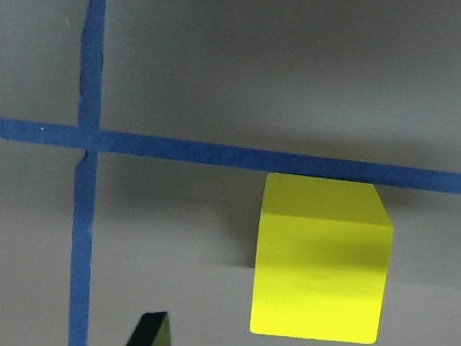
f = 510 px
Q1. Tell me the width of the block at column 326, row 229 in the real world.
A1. 5cm

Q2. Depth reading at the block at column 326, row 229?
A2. 19cm

